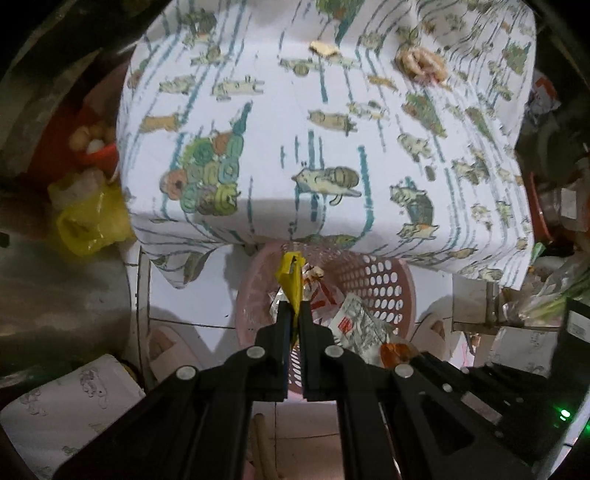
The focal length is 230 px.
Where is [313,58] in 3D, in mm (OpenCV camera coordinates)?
(25, -226, 199)

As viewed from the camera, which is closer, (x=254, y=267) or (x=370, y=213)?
(x=370, y=213)

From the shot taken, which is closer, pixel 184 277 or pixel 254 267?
pixel 254 267

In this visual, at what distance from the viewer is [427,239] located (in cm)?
18.1

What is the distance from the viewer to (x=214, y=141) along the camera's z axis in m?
0.160

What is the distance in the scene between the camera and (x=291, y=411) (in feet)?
1.426

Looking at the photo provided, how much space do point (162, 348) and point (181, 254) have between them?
0.248 meters

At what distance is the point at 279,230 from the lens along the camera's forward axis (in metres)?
0.174

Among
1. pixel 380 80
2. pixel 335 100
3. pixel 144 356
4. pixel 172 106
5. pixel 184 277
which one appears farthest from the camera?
pixel 144 356

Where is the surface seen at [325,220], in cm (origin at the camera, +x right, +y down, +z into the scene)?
(2.4, -2.1, 16.5)

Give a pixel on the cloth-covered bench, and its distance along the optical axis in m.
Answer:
[332,122], 0.179 m

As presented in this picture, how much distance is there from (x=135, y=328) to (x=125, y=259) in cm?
14.9

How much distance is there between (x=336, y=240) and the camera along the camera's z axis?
7.67 inches

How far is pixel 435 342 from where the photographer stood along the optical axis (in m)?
0.449

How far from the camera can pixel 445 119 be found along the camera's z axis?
212mm

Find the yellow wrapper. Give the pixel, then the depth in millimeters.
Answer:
(290, 278), 111 millimeters

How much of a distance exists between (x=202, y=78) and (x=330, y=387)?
269 mm

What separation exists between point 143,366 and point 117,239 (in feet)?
0.911

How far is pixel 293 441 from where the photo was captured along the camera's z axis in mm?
416
